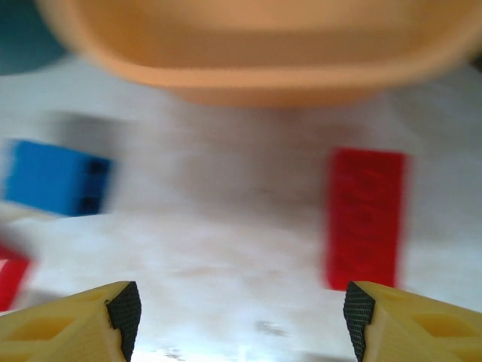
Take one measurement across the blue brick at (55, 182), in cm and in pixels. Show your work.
True span ≈ 3.1 cm
Opposite edges: (49, 211), (63, 148)
Apparent span = √((63 − 49)² + (211 − 148)²) = 65 px
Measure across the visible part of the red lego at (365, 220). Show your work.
True span ≈ 3.1 cm
Opposite edges: (328, 218), (401, 223)
Apparent span = √((401 − 328)² + (223 − 218)²) = 73 px
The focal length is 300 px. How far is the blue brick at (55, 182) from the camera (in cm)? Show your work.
Distance from the camera = focal length × true span / apparent span = 300 × 3.1 / 65 = 14.3 cm
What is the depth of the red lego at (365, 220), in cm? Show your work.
Distance from the camera = focal length × true span / apparent span = 300 × 3.1 / 73 = 12.7 cm
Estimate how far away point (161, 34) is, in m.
0.165
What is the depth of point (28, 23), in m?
0.138
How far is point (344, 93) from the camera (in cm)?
13.2
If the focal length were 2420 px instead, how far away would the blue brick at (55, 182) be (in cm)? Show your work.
Distance from the camera = focal length × true span / apparent span = 2420 × 3.1 / 65 = 115.4 cm
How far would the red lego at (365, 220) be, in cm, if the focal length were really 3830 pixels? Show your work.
Distance from the camera = focal length × true span / apparent span = 3830 × 3.1 / 73 = 162.6 cm
